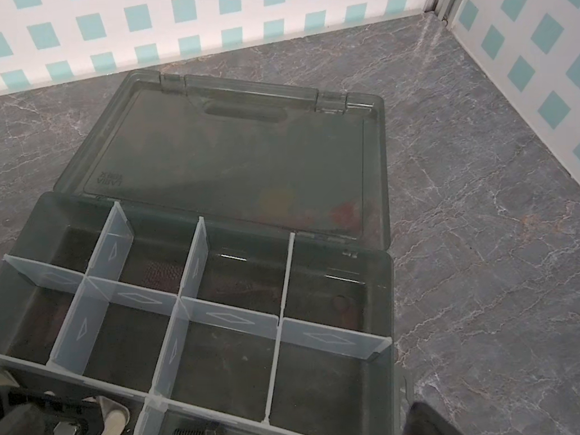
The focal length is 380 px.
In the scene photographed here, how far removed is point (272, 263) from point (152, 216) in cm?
11.1

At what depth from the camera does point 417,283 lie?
348 millimetres

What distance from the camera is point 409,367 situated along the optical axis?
1.020 ft

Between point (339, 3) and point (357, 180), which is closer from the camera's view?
point (357, 180)

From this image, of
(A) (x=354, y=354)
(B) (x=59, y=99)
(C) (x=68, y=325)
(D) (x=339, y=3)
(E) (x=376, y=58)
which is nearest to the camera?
(C) (x=68, y=325)

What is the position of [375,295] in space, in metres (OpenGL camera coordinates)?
(0.066, -0.060, -0.328)

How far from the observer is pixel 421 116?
0.453m

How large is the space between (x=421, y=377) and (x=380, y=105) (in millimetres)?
264

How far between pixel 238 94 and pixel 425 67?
0.763ft

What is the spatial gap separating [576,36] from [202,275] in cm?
44.4

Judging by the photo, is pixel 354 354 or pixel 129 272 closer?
pixel 354 354

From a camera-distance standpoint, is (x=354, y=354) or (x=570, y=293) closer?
(x=354, y=354)

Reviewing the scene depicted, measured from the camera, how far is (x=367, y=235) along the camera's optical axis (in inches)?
13.96

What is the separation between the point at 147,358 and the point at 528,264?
33.3 centimetres

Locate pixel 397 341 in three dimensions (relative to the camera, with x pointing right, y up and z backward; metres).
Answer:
(0.082, -0.092, -0.320)

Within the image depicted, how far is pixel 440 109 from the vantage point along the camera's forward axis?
0.461m

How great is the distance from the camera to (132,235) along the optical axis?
33.3cm

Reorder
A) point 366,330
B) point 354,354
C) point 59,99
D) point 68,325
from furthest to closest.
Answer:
point 59,99
point 366,330
point 354,354
point 68,325

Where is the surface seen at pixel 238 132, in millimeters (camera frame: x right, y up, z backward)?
(-60, 89, -419)

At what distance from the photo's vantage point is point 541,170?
425 mm

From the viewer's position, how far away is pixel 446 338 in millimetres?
326

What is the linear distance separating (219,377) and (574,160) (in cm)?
44.3

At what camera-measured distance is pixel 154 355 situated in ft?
0.945
